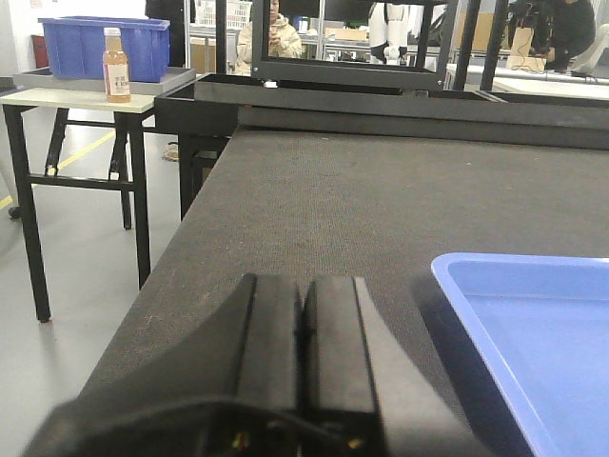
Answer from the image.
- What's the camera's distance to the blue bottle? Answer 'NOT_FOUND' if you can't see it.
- NOT_FOUND
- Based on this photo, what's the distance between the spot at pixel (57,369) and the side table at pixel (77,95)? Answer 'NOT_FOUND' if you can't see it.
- About 83.4 centimeters
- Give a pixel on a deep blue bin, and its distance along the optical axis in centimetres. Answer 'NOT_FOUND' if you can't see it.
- (78,52), 130.0 centimeters
